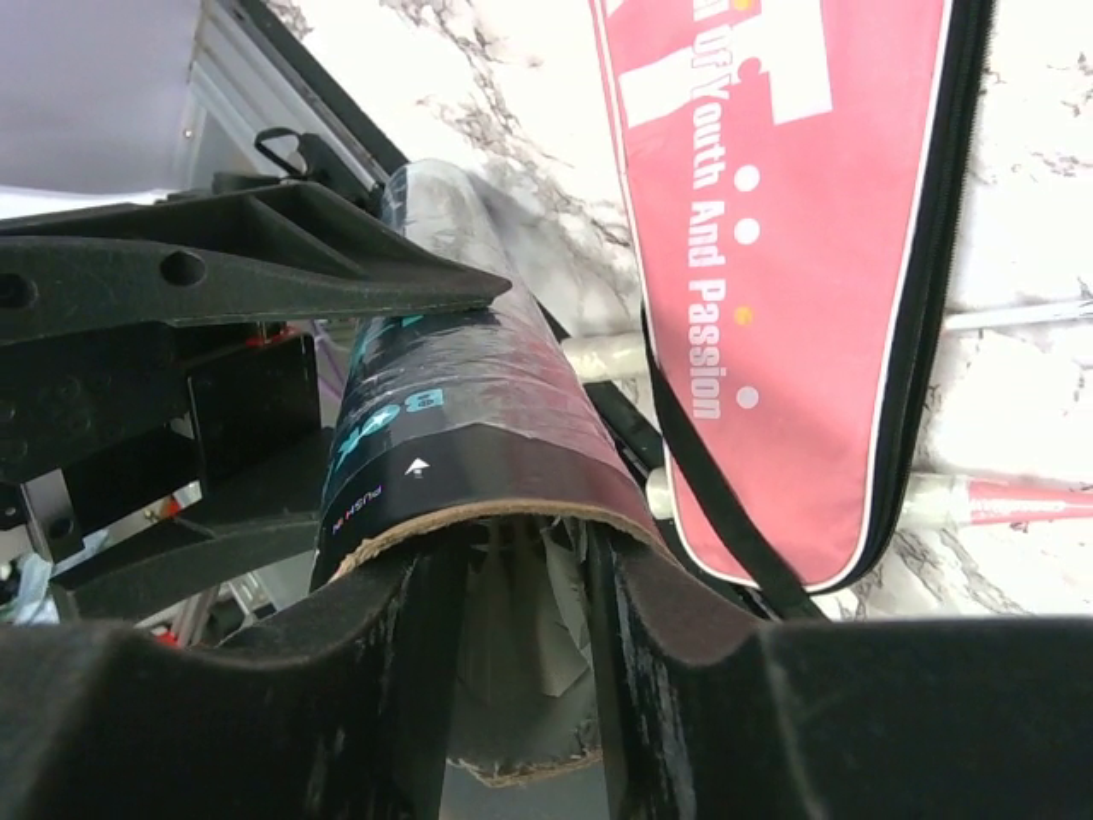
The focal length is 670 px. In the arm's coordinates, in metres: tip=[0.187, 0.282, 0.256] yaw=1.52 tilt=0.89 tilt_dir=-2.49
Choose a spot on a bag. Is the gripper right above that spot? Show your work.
Bag: at (791, 132)
Going straight down, the gripper lands at: (817, 372)
Gap right in the image ≈ -0.023 m
Gap up in the image ≈ 0.106 m
Image right, in the arm's axes = (cos(yaw), sin(yaw)) = (cos(1.52), sin(1.52)) = (0.051, 0.999)
Image up, in the arm's axes = (-sin(yaw), cos(yaw)) = (-0.999, 0.051)
Move = gap right * image right + gap up * image up = -0.023 * (0.051, 0.999) + 0.106 * (-0.999, 0.051) = (-0.107, -0.018) m
New position = tip + move = (0.187, 0.282) + (-0.107, -0.018) = (0.080, 0.264) m
Length of the move = sqrt((-0.107)^2 + (-0.018)^2) = 0.109 m
Lined up (within 0.02 m)? 0.109 >= 0.02, so no
